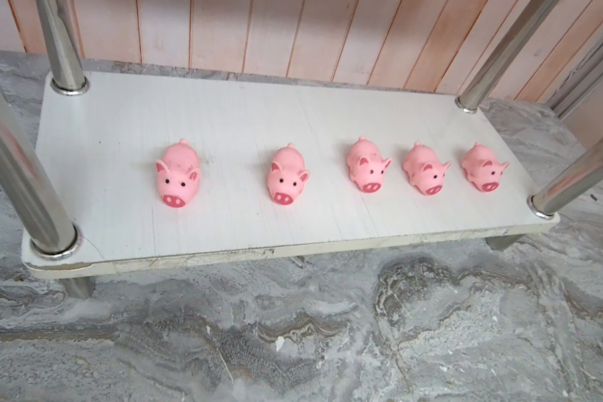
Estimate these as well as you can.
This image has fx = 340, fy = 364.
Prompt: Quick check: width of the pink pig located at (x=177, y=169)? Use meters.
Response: 0.030 m.

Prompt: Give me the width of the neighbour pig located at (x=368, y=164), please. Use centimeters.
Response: 3.8 cm.

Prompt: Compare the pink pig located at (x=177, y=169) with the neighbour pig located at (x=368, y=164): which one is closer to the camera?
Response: The pink pig.

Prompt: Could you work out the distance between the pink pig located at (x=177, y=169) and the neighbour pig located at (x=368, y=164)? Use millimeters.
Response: 162 mm.

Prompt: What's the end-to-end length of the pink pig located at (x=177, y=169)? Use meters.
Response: 0.046 m.

